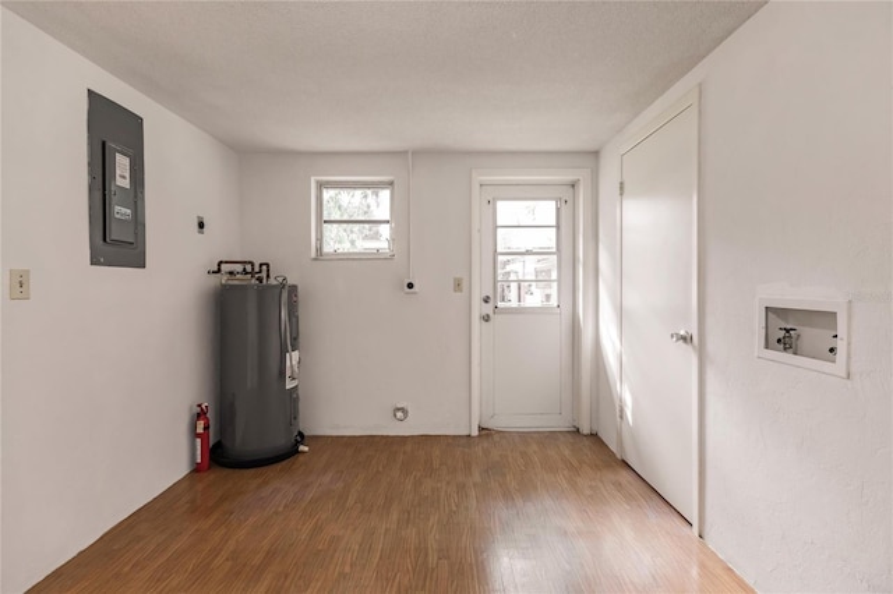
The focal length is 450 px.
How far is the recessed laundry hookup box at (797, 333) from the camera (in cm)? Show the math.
Edge pixels: (757, 336), (848, 336)
True size ≈ 32.3 cm
Size in the image = 848 - 757 = 91 px
Distance = focal length × true size / size in the image = 450 × 32.3 / 91 = 159.7 cm
